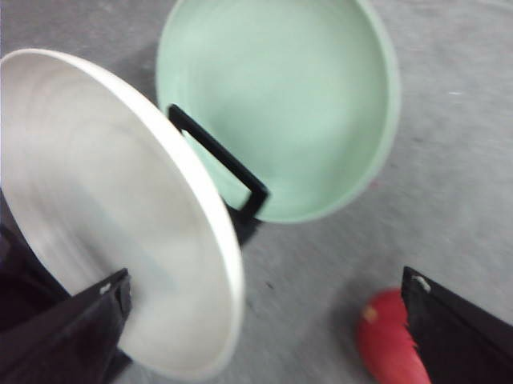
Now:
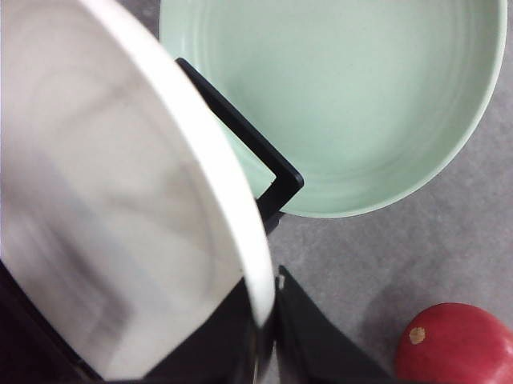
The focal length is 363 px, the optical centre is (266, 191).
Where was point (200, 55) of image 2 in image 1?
[189, 100]
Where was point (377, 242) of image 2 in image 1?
[340, 244]
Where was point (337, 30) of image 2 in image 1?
[291, 78]
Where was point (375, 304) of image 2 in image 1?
[340, 295]
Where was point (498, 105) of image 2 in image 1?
[441, 128]
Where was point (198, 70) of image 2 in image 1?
[187, 112]
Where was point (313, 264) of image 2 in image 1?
[287, 263]
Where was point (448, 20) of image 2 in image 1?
[367, 70]
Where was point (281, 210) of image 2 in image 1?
[255, 216]
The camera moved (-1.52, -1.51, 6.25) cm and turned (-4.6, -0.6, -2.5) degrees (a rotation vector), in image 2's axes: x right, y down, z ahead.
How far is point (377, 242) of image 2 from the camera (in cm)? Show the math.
Same point in image 1: (340, 244)
Lens distortion: small
With the camera's turn undone = (340, 244) rotated by (4.6, 0.6, 2.5) degrees = (342, 218)
Parallax in x = 342 - 377 = -35 px
Pixels from centre = 342 - 266 = 76 px
Depth = (focal length · move right - pixels from centre · move ahead) / parallax = (363 · (-1.52) - 76 · 6.25) / (-35) = (-551.76 - 475) / (-35) = -1026.76 / (-35) = 29.3 cm
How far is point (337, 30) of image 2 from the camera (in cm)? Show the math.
Same point in image 1: (291, 78)
Lens distortion: small
With the camera's turn undone = (291, 78) rotated by (4.6, 0.6, 2.5) degrees = (301, 46)
Parallax in x = 301 - 337 = -36 px
Pixels from centre = 301 - 266 = 35 px
Depth = (focal length · move right - pixels from centre · move ahead) / parallax = (363 · (-1.52) - 35 · 6.25) / (-36) = (-551.76 - 218.75) / (-36) = -770.51 / (-36) = 21.4 cm
